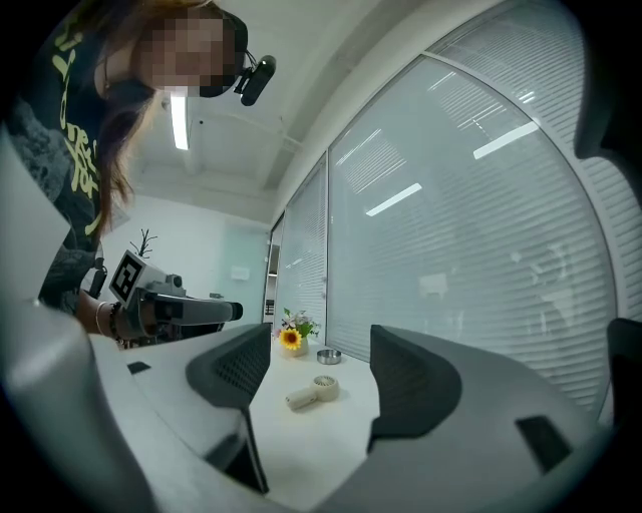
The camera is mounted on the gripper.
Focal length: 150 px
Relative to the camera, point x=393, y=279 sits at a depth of 53 cm.
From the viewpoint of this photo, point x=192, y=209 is 218 cm away.
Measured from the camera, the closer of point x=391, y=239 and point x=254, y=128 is point x=391, y=239.
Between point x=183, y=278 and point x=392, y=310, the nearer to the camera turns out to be point x=392, y=310.
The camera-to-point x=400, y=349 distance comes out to 6 cm.
